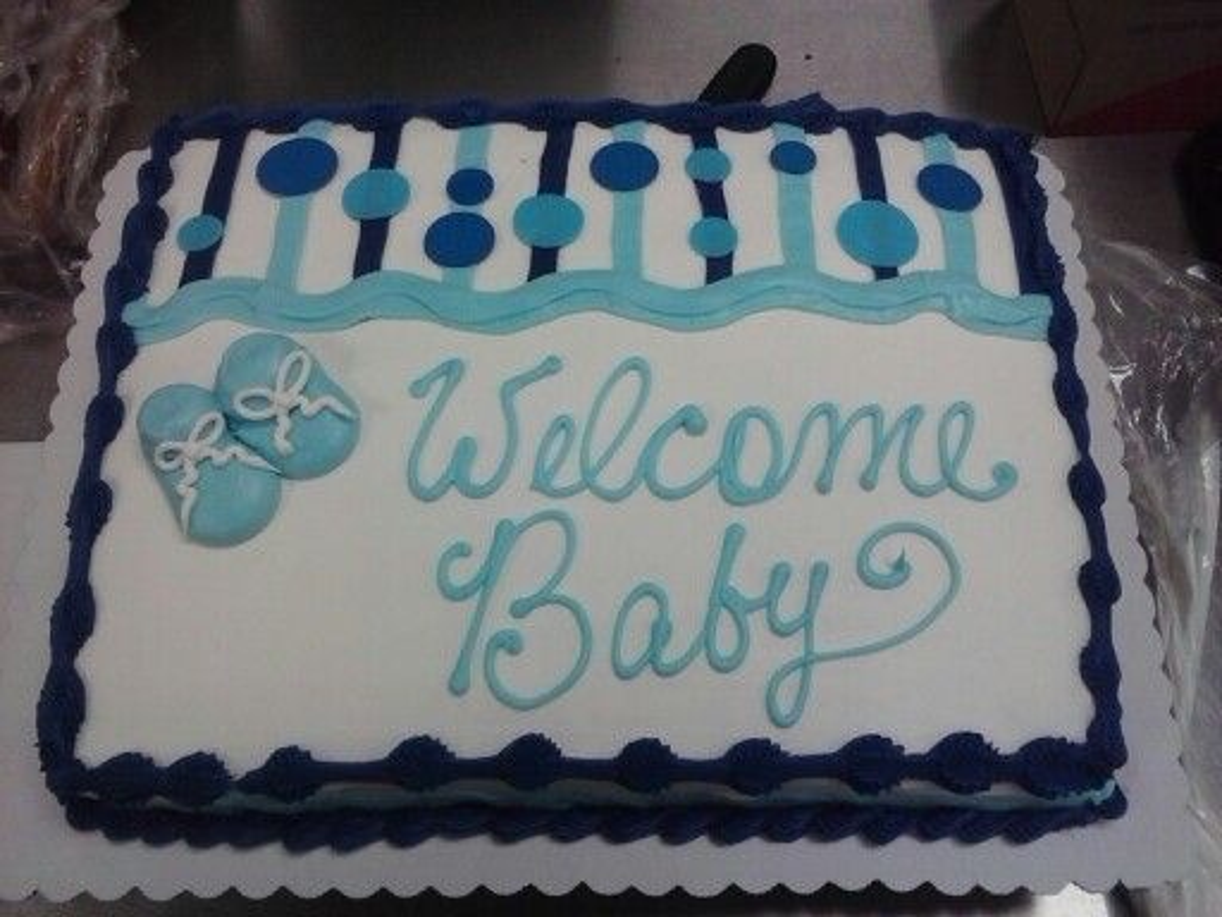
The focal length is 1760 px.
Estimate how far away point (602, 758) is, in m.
0.578
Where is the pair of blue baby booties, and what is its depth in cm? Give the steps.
Position in the image: (244, 435)
Edge pixels: (168, 497), (328, 376)
Apparent size = √((328 − 168)² + (497 − 376)²) = 201 px
Physical size ≈ 6.9 cm
Depth = focal length × physical size / apparent size = 1760 × 6.9 / 201 = 60.4 cm
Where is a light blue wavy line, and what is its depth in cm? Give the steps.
Position in the image: (590, 297)
Edge pixels: (125, 311), (1048, 304)
Apparent size = √((1048 − 125)² + (311 − 304)²) = 923 px
Physical size ≈ 33.3 cm
Depth = focal length × physical size / apparent size = 1760 × 33.3 / 923 = 63.5 cm
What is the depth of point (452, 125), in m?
0.681
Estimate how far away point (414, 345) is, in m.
0.629
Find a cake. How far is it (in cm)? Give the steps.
Position in the image: (583, 488)
Edge pixels: (77, 488), (1099, 478)
Apparent size = √((1099 − 77)² + (488 − 478)²) = 1022 px
Physical size ≈ 35.3 cm
Depth = focal length × physical size / apparent size = 1760 × 35.3 / 1022 = 60.8 cm
